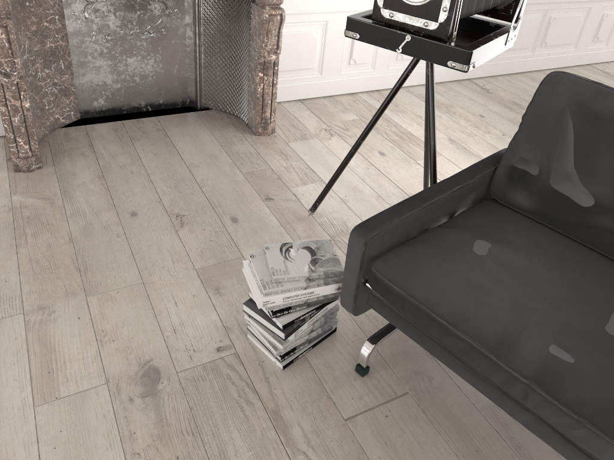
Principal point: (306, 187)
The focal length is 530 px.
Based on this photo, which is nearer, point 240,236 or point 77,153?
point 240,236

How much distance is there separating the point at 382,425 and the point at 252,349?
0.52m

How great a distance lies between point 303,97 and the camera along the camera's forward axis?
3853 millimetres

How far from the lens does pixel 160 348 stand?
188cm

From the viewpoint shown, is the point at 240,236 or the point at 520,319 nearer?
the point at 520,319

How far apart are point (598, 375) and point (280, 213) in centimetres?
163

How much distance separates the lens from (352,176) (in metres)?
3.00

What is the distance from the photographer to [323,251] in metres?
1.85

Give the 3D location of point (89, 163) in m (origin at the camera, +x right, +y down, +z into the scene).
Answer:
(-1.18, -0.13, 2.87)

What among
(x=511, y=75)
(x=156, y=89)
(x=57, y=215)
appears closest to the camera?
(x=57, y=215)

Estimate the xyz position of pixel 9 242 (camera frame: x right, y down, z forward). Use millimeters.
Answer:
(-1278, 235, 2276)

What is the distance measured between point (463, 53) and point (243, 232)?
126 cm

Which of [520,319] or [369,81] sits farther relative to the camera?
[369,81]

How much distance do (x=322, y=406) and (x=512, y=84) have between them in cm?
368

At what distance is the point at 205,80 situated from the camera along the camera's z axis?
3.48 meters

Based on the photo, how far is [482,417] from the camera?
5.77 ft

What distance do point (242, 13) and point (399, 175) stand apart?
52.4 inches

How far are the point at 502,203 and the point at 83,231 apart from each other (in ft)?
5.86

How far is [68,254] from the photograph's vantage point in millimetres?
2244

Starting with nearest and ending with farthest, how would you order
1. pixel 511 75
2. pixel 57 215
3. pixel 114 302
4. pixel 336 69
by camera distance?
pixel 114 302, pixel 57 215, pixel 336 69, pixel 511 75

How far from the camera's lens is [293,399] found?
1752 mm

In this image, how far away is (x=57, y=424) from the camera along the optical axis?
1603 millimetres

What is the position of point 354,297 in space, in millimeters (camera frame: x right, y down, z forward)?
(151, 354, 1697)
